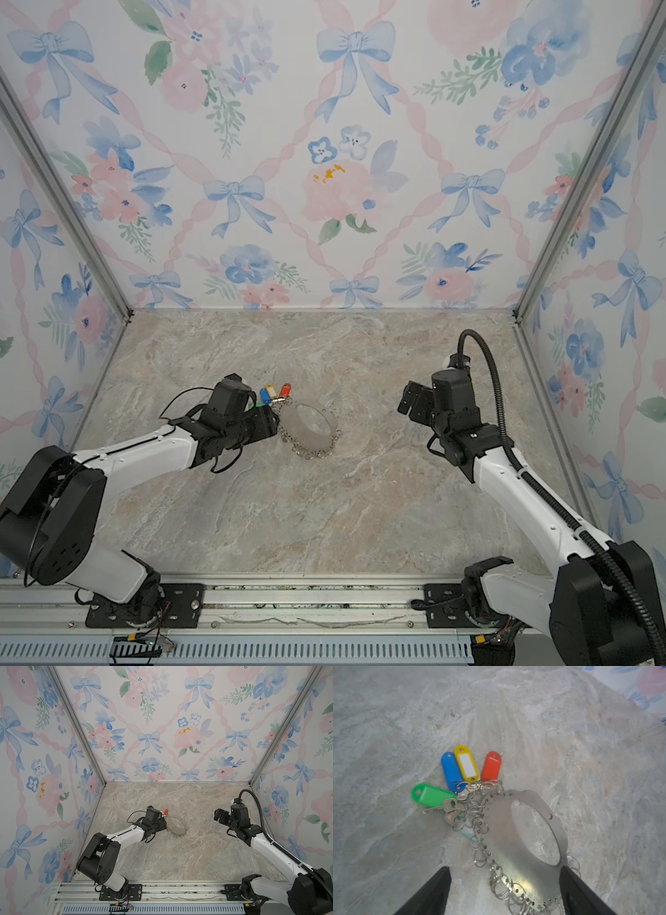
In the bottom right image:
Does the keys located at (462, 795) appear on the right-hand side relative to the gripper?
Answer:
No.
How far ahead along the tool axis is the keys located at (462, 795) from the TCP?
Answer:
3.7 inches.
